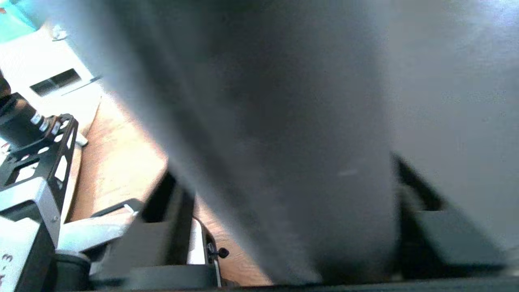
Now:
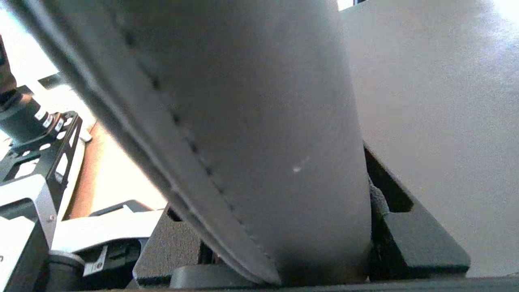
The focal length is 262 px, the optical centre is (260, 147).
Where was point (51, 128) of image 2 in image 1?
[48, 132]
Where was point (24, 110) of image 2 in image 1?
[20, 114]
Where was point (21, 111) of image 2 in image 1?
[17, 116]
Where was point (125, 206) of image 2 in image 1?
[125, 205]
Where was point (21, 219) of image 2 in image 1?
[26, 221]
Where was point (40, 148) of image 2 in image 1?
[39, 152]
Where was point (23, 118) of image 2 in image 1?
[20, 123]
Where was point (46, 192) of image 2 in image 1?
[48, 193]
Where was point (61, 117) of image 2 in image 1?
[57, 120]
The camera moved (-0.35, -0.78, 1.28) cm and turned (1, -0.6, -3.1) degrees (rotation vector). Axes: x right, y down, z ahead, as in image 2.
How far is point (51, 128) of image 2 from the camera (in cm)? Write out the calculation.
Match in image 1: (48, 132)
Lens distortion: small
With the camera's turn undone = (48, 132) rotated by (-1, 0.6, 3.1) degrees = (54, 125)
Parallax in x = 54 − 51 = 3 px, too small to triangulate
Depth by eye ≈ 54.9 cm
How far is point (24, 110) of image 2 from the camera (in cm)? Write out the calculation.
Match in image 1: (20, 114)
Lens distortion: small
With the camera's turn undone = (20, 114) rotated by (-1, 0.6, 3.1) degrees = (28, 106)
Parallax in x = 28 − 24 = 4 px, too small to triangulate
Depth by eye ≈ 50.6 cm
